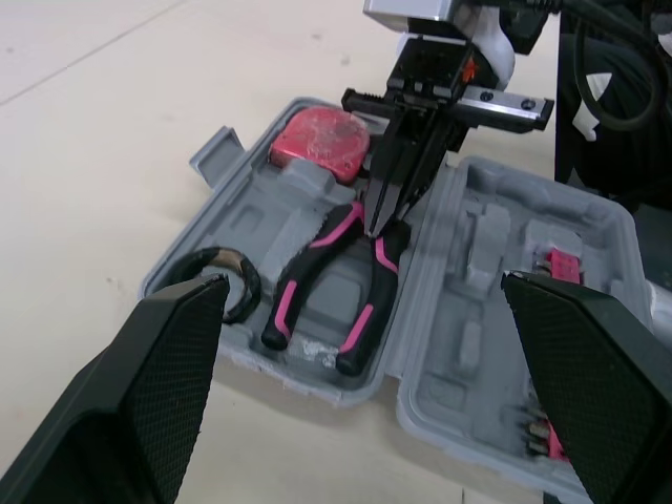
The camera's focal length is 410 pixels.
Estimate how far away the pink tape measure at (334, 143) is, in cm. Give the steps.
Real span ≈ 5.9 cm
Edge pixels: (282, 131), (367, 151)
Apparent span = √((367 − 282)² + (151 − 131)²) = 87 px
Distance = focal length × real span ÷ apparent span = 410 × 5.9 ÷ 87 = 27.8 cm
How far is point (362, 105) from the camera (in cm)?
24.7
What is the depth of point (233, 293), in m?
0.21
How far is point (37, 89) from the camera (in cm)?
31.0
